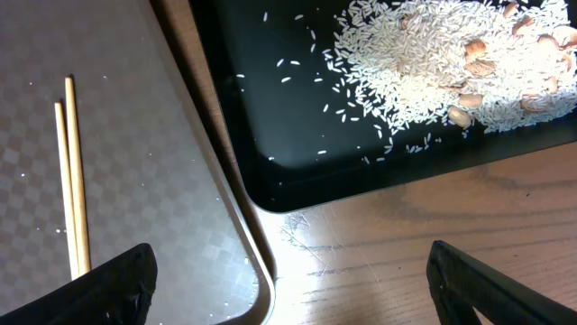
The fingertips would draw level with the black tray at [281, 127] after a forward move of 153 mm.
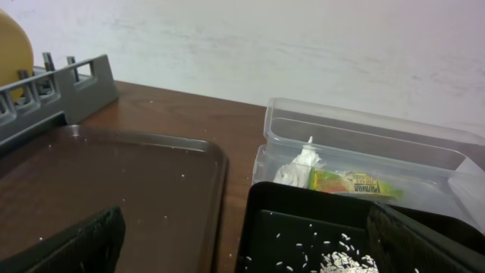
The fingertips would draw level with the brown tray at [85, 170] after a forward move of 219 mm.
